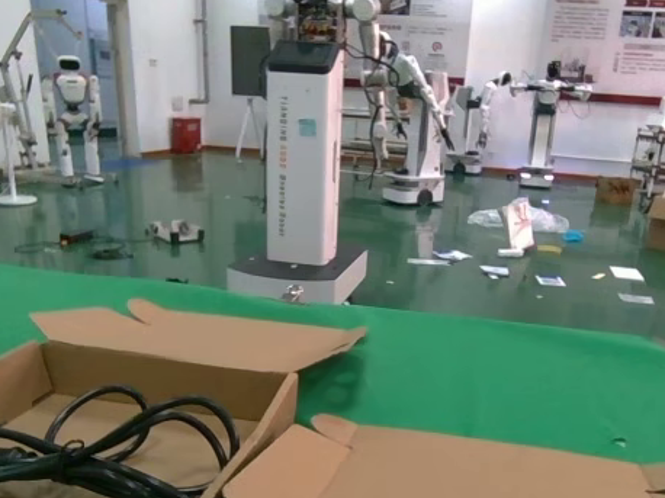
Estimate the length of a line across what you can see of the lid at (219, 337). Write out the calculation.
Actual size: about 31.3 cm
Opposite edges: (33, 313), (336, 353)
Size in pixels = sqrt((336 - 33)^2 + (353 - 313)^2) = 306 px
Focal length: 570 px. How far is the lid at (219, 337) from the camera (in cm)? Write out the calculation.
Distance = focal length * actual size / size in pixels = 570 * 31.3 / 306 = 58.3 cm
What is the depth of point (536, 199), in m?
6.126
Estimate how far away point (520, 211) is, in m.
4.619
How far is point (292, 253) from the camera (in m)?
2.708
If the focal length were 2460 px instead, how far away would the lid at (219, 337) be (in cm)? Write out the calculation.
Distance = focal length * actual size / size in pixels = 2460 * 31.3 / 306 = 251.6 cm
